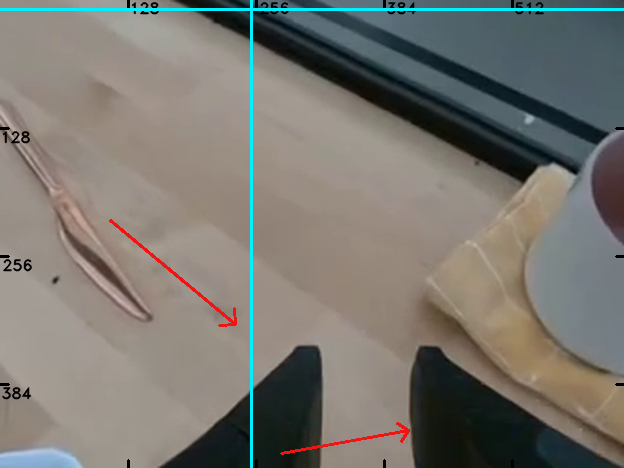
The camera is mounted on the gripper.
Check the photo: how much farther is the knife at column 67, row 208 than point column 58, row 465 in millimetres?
147 millimetres

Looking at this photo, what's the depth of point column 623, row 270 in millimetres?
241 millimetres

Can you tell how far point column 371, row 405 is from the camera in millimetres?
296 millimetres

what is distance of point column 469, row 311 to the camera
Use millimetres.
302 millimetres

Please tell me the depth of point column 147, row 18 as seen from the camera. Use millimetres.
510 millimetres

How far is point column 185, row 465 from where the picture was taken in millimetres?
61 millimetres

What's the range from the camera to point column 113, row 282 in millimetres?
342 millimetres

